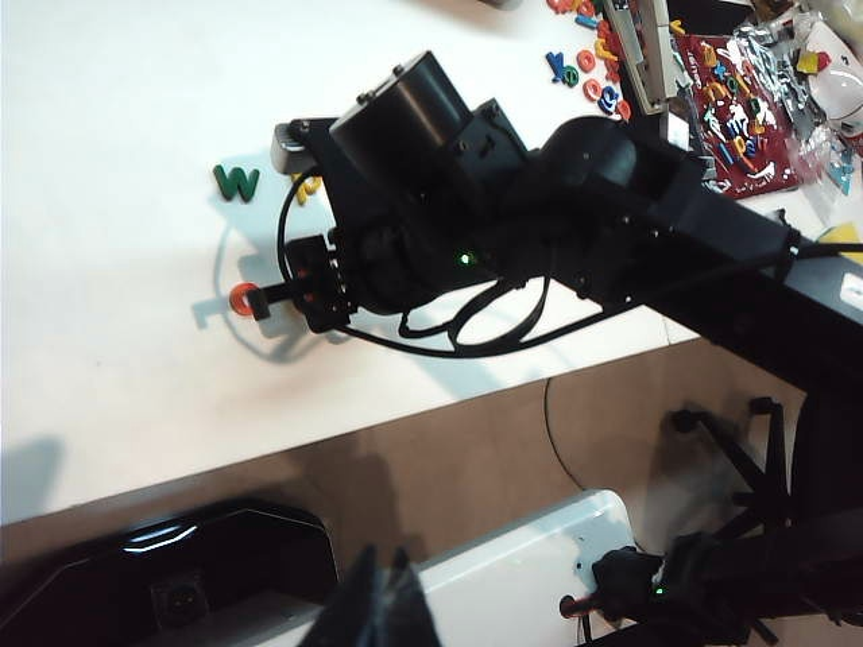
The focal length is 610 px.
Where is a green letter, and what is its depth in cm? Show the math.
Position in the image: (237, 179)
Edge pixels: (233, 200), (237, 167)
Span in pixels = sqrt((237 - 233)^2 + (200 - 167)^2) = 33 px
Real span ≈ 2.5 cm
Depth = focal length * real span / span in pixels = 610 * 2.5 / 33 = 46.2 cm
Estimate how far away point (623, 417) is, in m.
1.768
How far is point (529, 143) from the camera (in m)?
0.630
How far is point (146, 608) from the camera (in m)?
0.951
